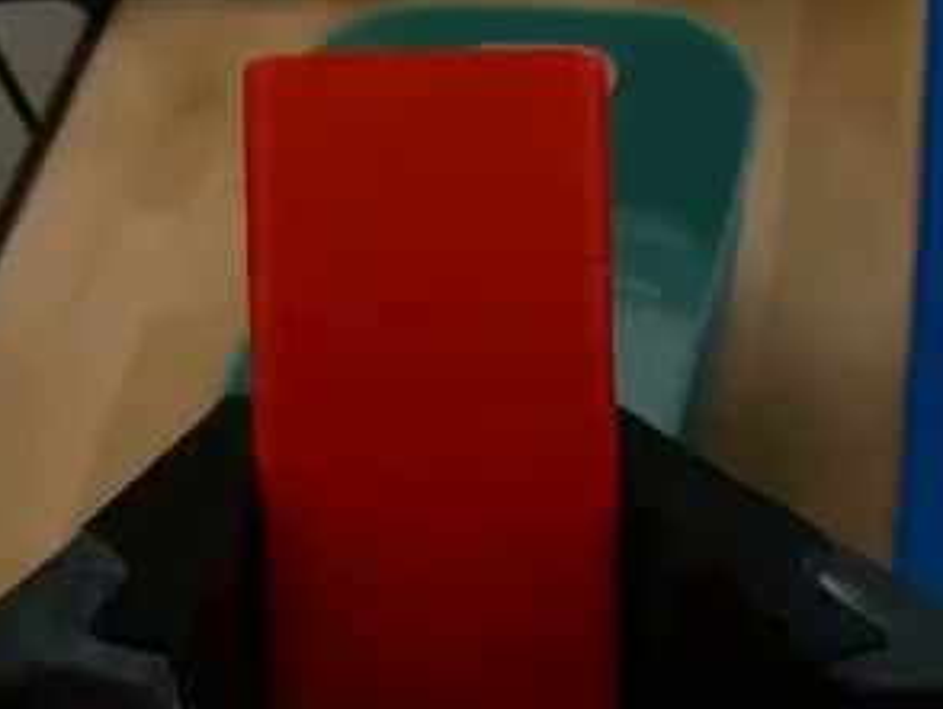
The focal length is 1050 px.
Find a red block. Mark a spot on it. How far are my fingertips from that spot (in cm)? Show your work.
Where the fingertips would meet: at (436, 444), depth ≈ 10.9 cm
Red block: at (431, 328), depth ≈ 8.7 cm
Forward = object depth − fingertip depth = 8.7 − 10.9 = -2.2 cm
Right of the fingertips ≈ -0.3 cm
Down from the fingertips ≈ -1.3 cm
Distance = √(forward² + right² + down²) = √((-2.2)² + (-0.3)² + (-1.3)²) = 2.6 cm
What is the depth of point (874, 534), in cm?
37.7
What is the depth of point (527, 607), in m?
0.087
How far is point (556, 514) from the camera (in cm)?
8.6
